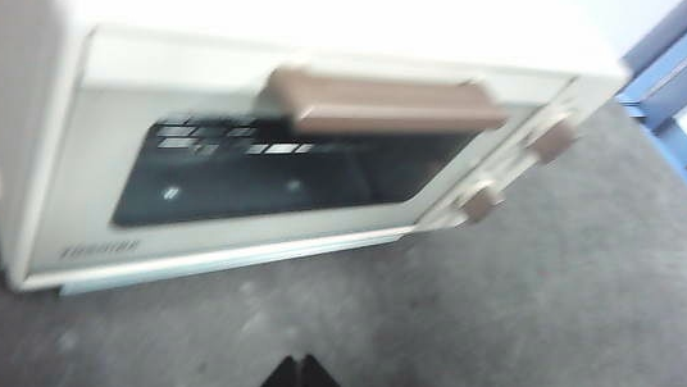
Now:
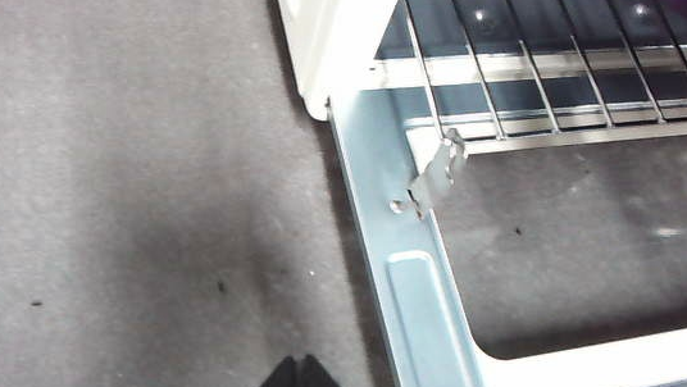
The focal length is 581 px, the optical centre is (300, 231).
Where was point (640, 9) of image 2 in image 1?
[293, 185]
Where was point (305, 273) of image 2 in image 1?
out of view
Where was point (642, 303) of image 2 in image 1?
out of view
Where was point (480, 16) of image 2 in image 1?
[168, 192]
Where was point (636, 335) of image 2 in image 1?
out of view
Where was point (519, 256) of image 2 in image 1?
out of view
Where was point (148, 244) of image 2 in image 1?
out of view
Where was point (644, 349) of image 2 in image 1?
out of view
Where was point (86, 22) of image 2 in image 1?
out of view
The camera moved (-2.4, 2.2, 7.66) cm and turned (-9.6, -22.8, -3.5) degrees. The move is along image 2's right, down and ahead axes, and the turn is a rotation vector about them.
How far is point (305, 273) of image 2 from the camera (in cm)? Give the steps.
Match in image 1: out of view, so can't triangulate
Depth ≈ 26.0 cm
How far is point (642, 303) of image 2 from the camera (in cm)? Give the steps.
Match in image 1: out of view, so can't triangulate
Depth ≈ 28.1 cm
